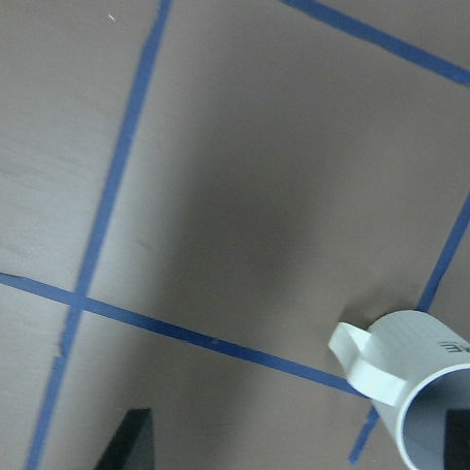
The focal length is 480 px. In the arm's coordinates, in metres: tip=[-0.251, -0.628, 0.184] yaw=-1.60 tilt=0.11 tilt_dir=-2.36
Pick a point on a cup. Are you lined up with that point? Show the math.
Cup: at (418, 372)
Spot straight below the gripper: (255, 279)
Error right in the picture ≈ 0.090 m
Error up in the picture ≈ -0.039 m
Picture right, in the arm's axes = (cos(yaw), sin(yaw)) = (cos(-1.60), sin(-1.60)) = (-0.029, -1.000)
Picture up, in the arm's axes = (-sin(yaw), cos(yaw)) = (1.000, -0.029)
Move = error right × picture right + error up × picture up = 0.090 × (-0.029, -1.000) + (-0.039) × (1.000, -0.029) = (-0.042, -0.089) m
Goal = tip + move = (-0.251, -0.628) + (-0.042, -0.089) = (-0.293, -0.717) m
Distance to move = √((-0.042)² + (-0.089)²) = 0.098 m
Lined up (within 0.02 m)? 0.098 ≥ 0.02, so no
